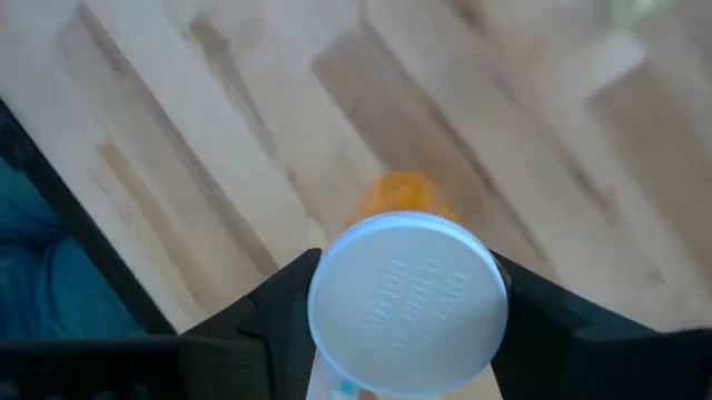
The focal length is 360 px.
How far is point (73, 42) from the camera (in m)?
0.22
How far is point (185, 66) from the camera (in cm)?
21.1
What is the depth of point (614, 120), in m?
0.17
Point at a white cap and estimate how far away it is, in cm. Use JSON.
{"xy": [408, 290], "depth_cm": 7.6}
